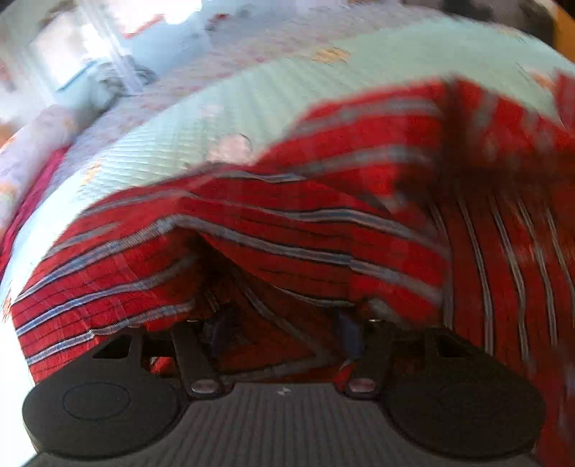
depth from camera for the pale green bedspread at (201, 119)
[centimeters] Digits only. -> 37.8
how far the pale green bedspread at (201, 119) from the point at (177, 162)
[centimeters] Digits only. -> 11.8
Which one is deeper in the image, the point at (177, 162) or the point at (138, 66)? -> point at (138, 66)
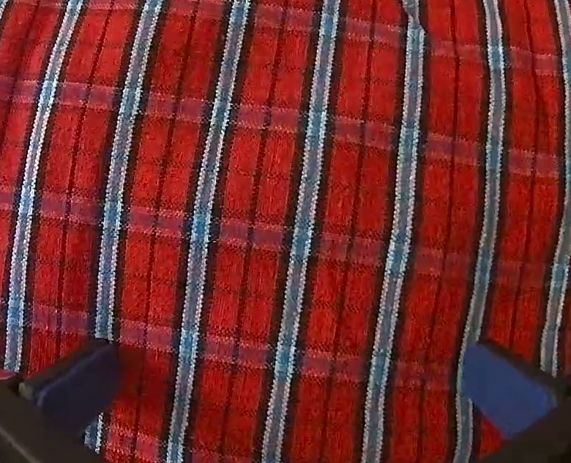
depth from camera for the shirt at (272, 67)
[centimeters] Digits only. -> 14.6
how far the point at (246, 46) from the shirt at (272, 67)
[centimeters] Digits only. -> 1.0
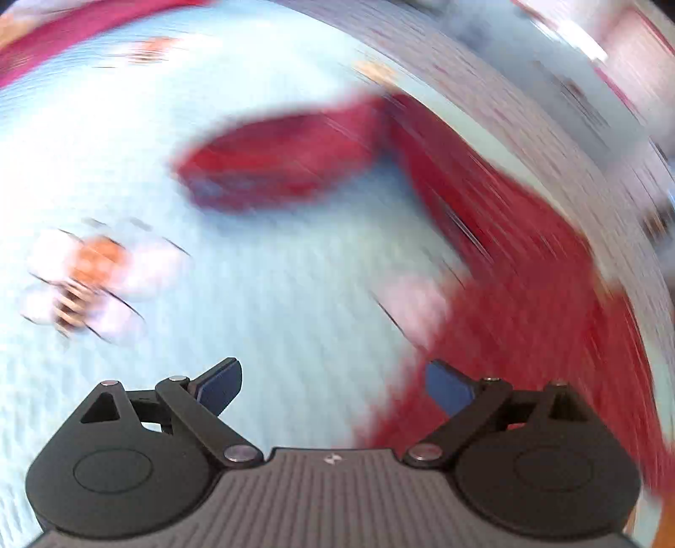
depth from camera for the point at (502, 56)
[centimeters] Digits only. -> 135.2
how far the shirt at (527, 294) from the pale quilted bed cover at (253, 303)
[centimeters] Digits only. -> 30.2
